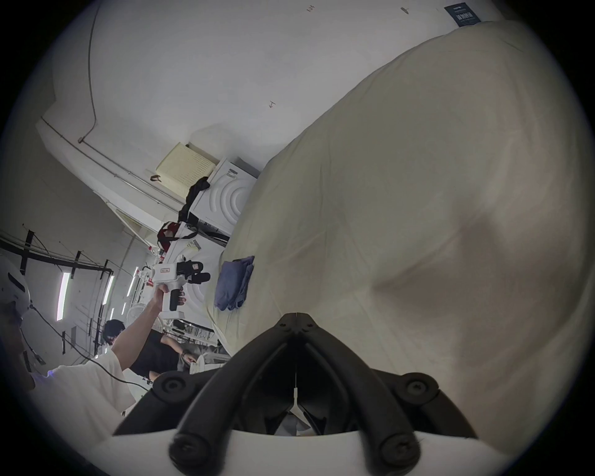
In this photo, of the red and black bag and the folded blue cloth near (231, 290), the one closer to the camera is the folded blue cloth.
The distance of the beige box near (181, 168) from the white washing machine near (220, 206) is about twenty-two inches.
